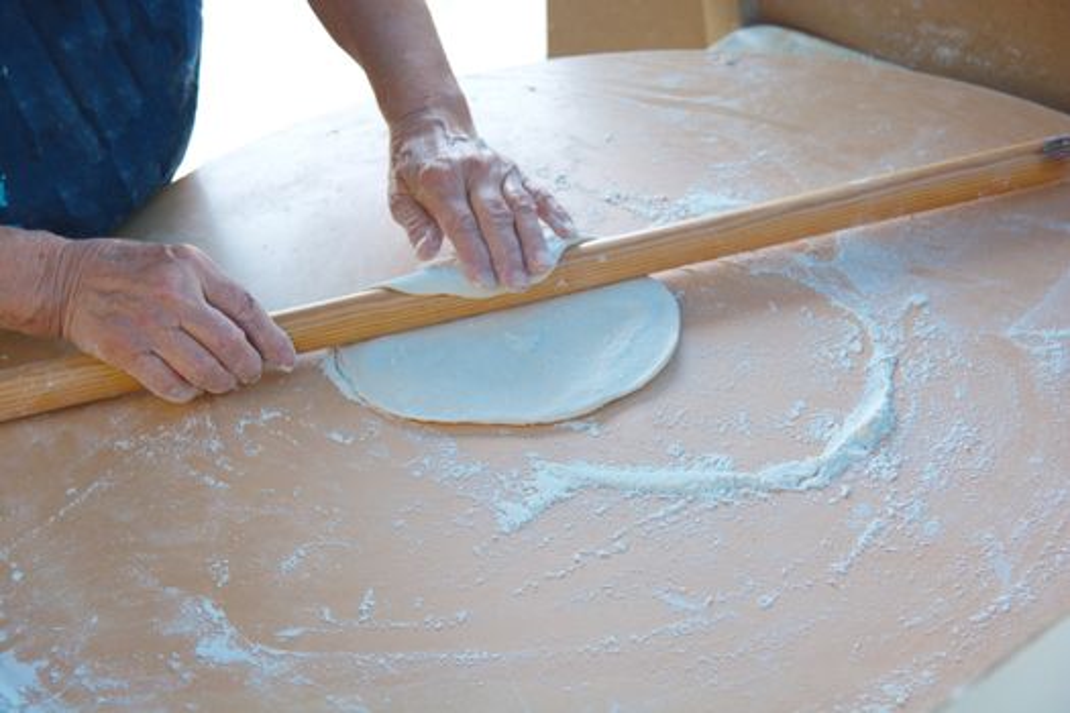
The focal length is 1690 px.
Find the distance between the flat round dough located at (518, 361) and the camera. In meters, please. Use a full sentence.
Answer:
The flat round dough located at (518, 361) lies at roughly 1.141 m from the camera.
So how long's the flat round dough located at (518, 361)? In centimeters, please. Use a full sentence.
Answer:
Based on the photo, the length of the flat round dough located at (518, 361) is estimated at 23.0 cm.
